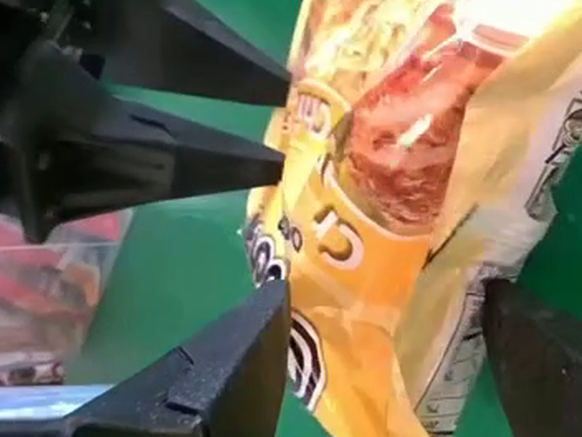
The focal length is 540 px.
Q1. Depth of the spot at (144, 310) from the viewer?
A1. 0.404 meters

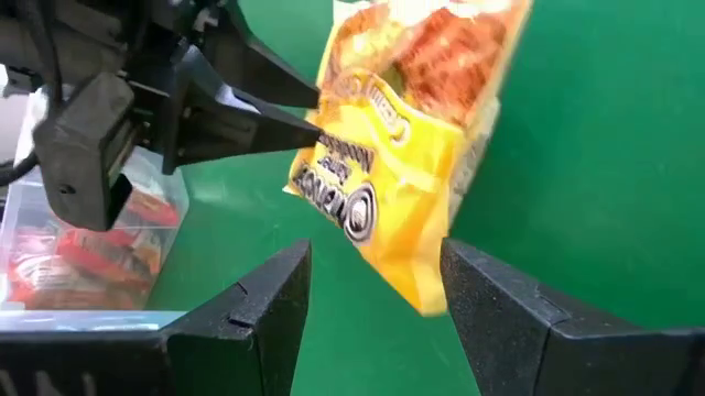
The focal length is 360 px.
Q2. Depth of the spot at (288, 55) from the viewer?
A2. 0.324 meters

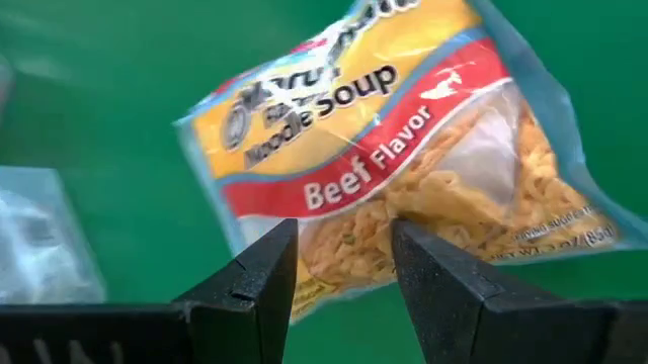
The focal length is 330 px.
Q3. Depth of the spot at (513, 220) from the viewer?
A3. 0.107 meters

